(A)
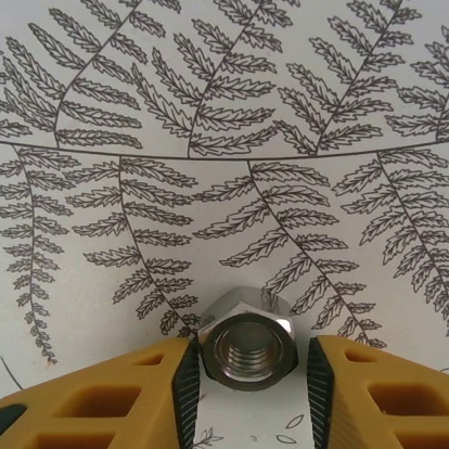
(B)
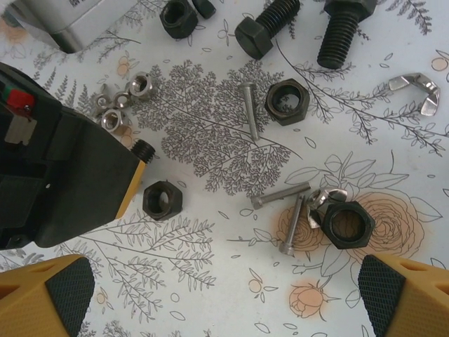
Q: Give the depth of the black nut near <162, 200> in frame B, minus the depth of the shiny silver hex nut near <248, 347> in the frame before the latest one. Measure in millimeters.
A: 100 millimetres
